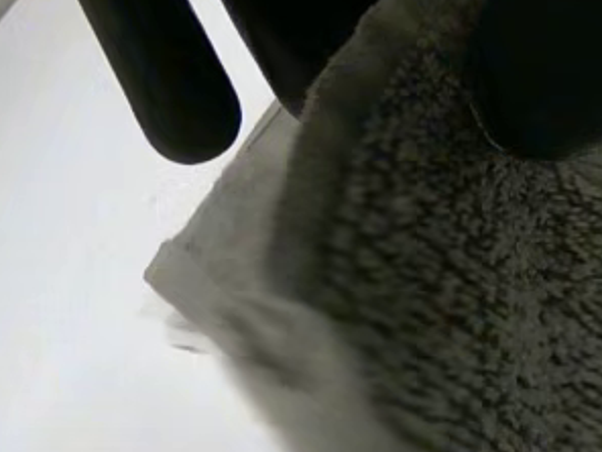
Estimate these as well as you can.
Is it the spot at pixel (47,49) or the spot at pixel (45,147) that's farther from the camera?
=> spot at pixel (47,49)
Is it the spot at pixel (51,210) or the spot at pixel (255,426) that's farther from the camera?
=> spot at pixel (51,210)
Where along the depth axis is the spot at pixel (141,275), counting from the camera in metres? Digits only.
=> 0.359
How far apart, point to point, are the spot at pixel (51,210) and the spot at pixel (255,426) in metres? Digits only.
=> 0.218
From the viewpoint of this shot, is the spot at pixel (88,341) under 0.6 m away? Write 1 for yes and 0 for no.
=> 1
If you stretched a string from the spot at pixel (45,147) straight to the spot at pixel (88,341), how long would it be in metres? Digits only.
=> 0.171
